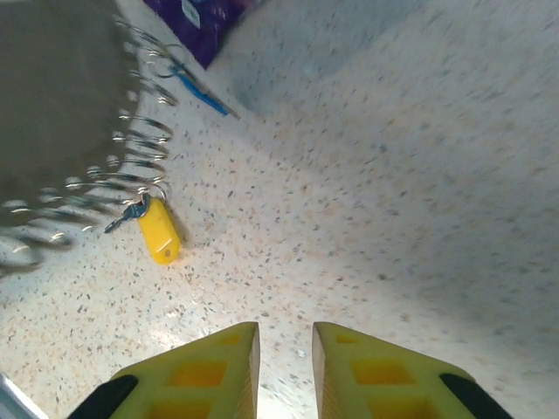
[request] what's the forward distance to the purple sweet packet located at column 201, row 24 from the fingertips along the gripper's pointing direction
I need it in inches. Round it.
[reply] 8 in.
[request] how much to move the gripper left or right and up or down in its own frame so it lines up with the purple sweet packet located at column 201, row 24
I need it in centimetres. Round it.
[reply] Left 6 cm / up 9 cm.
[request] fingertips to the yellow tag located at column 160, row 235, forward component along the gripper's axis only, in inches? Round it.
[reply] 5 in.
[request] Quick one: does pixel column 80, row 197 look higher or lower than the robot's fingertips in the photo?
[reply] Higher.
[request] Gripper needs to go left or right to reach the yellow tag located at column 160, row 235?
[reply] Left.
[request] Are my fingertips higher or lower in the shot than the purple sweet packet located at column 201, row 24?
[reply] Lower.
